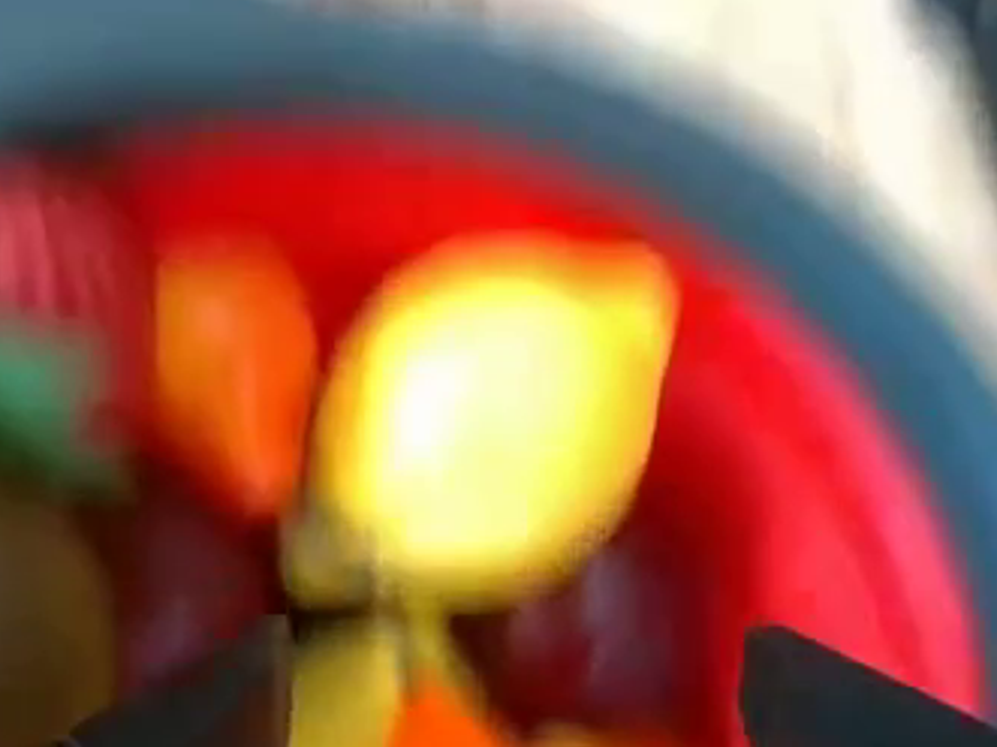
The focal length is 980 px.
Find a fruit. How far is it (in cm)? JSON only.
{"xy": [486, 411], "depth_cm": 12.3}
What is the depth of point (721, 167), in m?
0.124
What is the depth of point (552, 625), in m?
0.160
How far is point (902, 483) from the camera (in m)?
0.138
